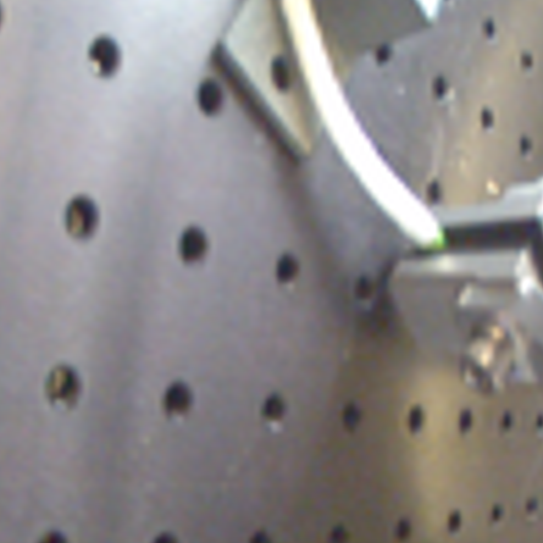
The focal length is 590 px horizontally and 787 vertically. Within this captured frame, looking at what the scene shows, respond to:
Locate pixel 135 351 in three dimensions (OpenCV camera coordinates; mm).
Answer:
(-27, 12, 115)

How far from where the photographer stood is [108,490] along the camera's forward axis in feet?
0.36

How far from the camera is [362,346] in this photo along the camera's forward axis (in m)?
0.15

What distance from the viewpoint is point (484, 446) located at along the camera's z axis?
0.18 metres

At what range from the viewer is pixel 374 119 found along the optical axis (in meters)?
0.15

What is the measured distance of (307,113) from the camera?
0.13 m

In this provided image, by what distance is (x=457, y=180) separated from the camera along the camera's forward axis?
171mm

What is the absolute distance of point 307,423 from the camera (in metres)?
0.14

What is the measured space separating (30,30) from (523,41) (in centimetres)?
16.9

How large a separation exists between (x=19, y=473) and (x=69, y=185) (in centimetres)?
4.2

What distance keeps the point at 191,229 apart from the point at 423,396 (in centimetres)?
8.0

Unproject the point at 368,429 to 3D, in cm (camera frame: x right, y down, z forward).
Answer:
(2.6, 3.1, 15.1)

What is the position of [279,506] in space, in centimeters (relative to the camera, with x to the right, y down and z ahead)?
(0.2, 4.2, 13.5)

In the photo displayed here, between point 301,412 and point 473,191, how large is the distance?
8.1 cm

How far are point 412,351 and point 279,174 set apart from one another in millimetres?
57

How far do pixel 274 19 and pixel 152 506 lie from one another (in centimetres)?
8.5

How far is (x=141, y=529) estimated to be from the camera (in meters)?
0.12

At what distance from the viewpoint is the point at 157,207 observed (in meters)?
0.12

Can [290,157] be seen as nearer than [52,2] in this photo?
No

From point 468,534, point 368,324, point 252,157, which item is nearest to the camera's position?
point 252,157

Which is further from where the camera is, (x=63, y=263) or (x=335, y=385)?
(x=335, y=385)

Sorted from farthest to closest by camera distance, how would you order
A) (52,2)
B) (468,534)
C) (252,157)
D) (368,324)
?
1. (468,534)
2. (368,324)
3. (252,157)
4. (52,2)

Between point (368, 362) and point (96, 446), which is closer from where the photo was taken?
point (96, 446)
